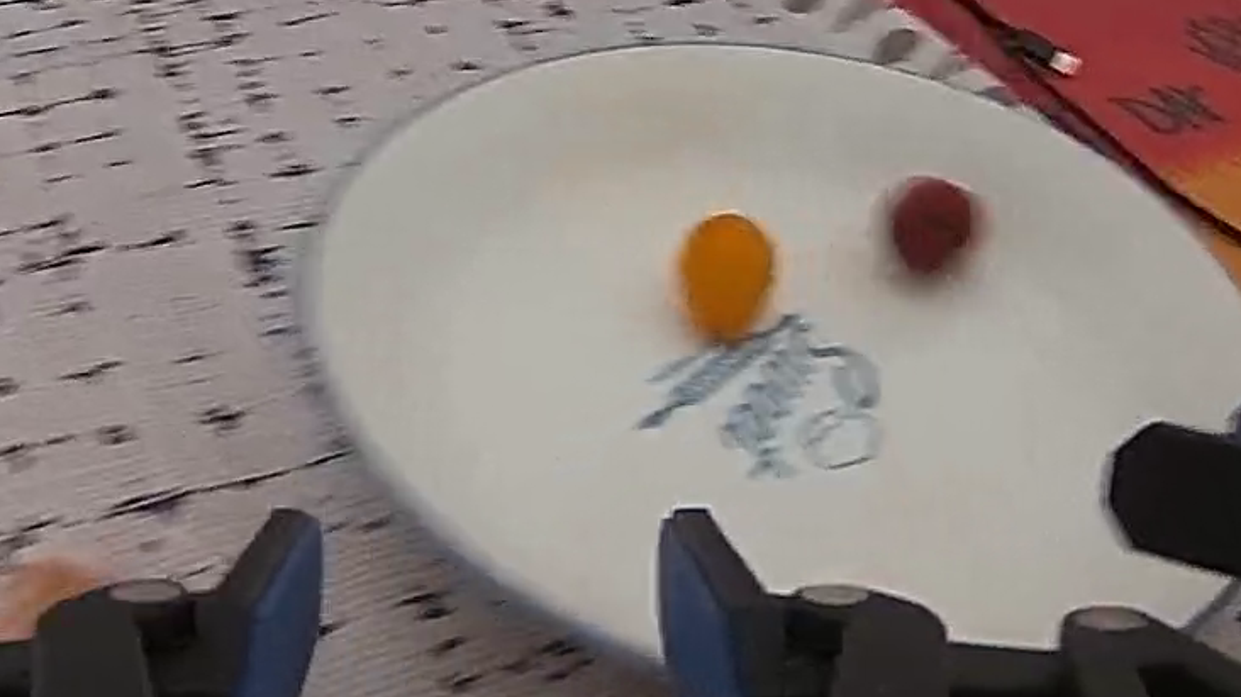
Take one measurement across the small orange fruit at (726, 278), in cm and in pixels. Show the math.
Actual span ~ 2.9 cm
Opposite edges: (726, 214), (726, 341)
Span in the image = 341 - 214 = 127 px
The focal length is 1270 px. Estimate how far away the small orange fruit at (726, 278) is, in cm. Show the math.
Distance from the camera = focal length * actual span / span in the image = 1270 * 2.9 / 127 = 29.0 cm
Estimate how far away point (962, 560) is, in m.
0.233
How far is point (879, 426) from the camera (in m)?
0.265
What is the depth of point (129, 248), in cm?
30.8
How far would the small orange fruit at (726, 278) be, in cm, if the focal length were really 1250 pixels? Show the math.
Distance from the camera = focal length * actual span / span in the image = 1250 * 2.9 / 127 = 28.5 cm
